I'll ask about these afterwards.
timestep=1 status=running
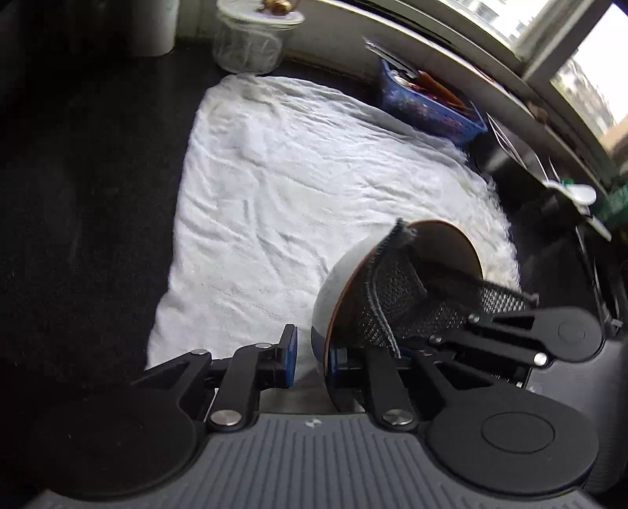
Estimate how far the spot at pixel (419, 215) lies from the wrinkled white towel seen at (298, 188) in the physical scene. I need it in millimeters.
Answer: Approximately 120 millimetres.
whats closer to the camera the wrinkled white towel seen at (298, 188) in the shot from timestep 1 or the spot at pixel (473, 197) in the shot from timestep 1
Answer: Closer: the wrinkled white towel seen at (298, 188) in the shot from timestep 1
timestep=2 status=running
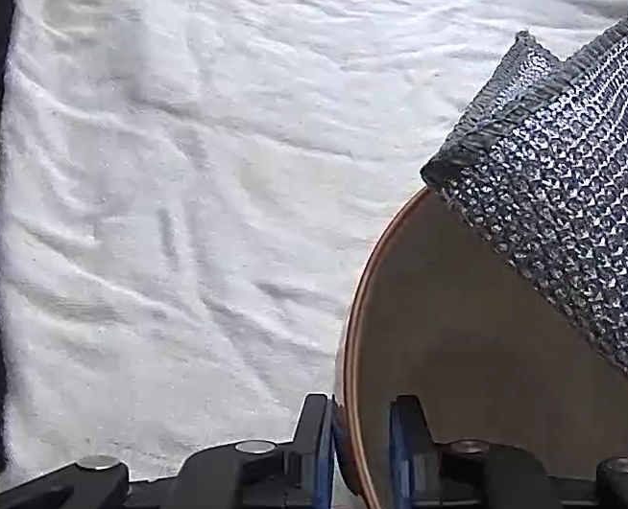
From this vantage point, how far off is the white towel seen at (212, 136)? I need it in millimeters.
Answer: Approximately 232 millimetres.
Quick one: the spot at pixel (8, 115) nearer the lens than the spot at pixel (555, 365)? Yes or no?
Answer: No
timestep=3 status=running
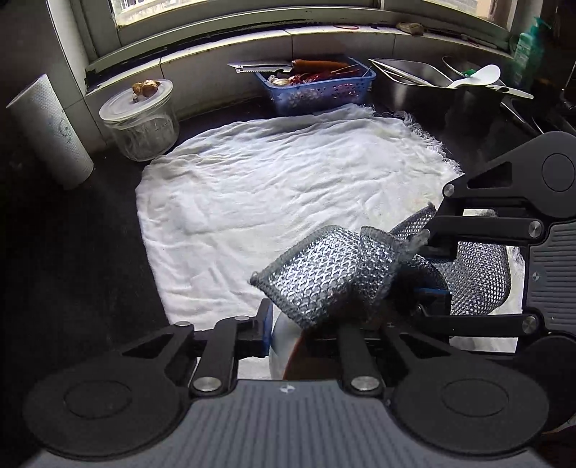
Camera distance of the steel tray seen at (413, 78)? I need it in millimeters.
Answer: Somewhere near 311 millimetres.
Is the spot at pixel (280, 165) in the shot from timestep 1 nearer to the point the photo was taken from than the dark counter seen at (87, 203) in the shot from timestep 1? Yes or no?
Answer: No
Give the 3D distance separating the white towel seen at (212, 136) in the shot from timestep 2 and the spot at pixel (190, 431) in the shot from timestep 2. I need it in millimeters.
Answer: Looks like 98 millimetres.
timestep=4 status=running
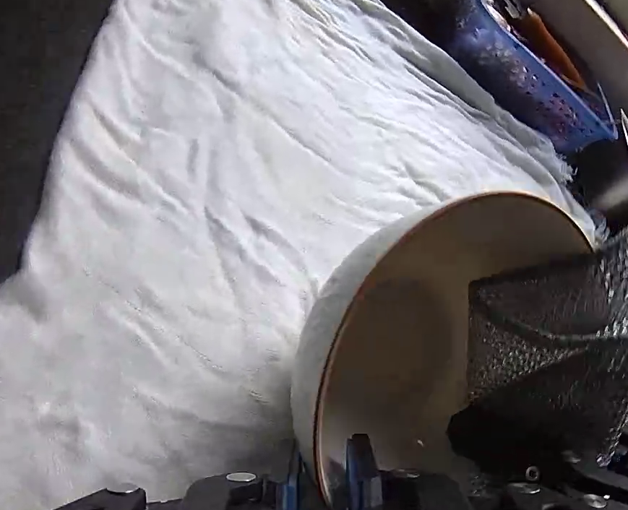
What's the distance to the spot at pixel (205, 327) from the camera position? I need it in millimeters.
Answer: 172 millimetres, roughly.
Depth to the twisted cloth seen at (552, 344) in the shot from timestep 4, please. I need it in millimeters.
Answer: 149 millimetres or so.
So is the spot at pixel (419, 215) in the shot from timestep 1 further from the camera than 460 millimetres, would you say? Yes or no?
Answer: No
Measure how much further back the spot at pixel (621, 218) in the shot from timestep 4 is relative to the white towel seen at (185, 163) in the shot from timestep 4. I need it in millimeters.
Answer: Estimated 194 millimetres.
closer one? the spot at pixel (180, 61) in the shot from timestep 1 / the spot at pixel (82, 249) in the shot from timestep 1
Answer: The spot at pixel (82, 249) in the shot from timestep 1 sits closer.
